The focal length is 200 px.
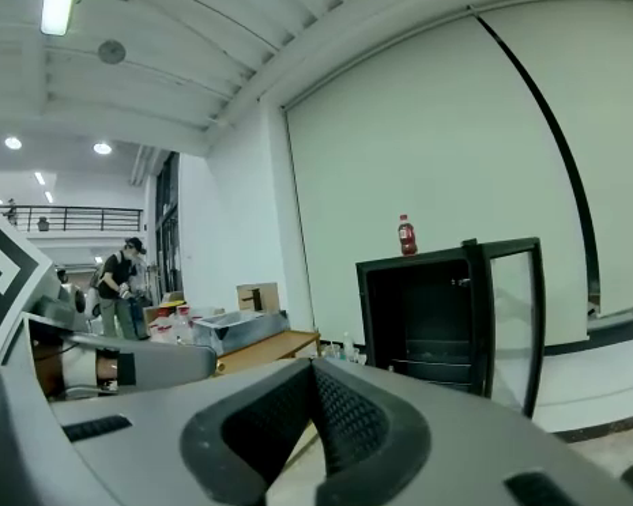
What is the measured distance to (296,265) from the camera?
156.0 centimetres

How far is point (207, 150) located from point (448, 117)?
2.614 metres

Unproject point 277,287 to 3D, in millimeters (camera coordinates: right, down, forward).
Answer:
(-296, 260, 1508)

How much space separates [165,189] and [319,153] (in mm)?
4996

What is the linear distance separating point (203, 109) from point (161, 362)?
2.771m

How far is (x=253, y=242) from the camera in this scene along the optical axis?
66.38 inches

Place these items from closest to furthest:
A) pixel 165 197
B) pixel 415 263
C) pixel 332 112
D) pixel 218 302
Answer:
1. pixel 415 263
2. pixel 332 112
3. pixel 218 302
4. pixel 165 197

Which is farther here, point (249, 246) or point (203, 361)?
point (249, 246)

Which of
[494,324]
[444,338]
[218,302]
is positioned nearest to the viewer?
[494,324]

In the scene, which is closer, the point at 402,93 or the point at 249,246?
the point at 402,93

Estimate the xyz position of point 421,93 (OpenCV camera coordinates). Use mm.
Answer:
(651, -988, 1019)

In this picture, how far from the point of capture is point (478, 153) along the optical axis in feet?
2.846

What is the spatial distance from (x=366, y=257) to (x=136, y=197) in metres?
7.805

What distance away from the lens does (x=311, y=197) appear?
1.584m

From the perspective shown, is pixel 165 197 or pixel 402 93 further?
pixel 165 197

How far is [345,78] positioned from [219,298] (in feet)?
7.921

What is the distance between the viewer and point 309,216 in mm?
1593

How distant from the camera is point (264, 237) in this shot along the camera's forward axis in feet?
5.236

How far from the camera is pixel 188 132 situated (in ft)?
6.945

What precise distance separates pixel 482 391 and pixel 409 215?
0.932m

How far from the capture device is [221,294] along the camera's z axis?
6.822 feet

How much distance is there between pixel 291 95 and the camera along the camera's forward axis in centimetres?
165.4

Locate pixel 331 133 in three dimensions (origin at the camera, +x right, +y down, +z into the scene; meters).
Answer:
(0.118, -0.905, 1.445)
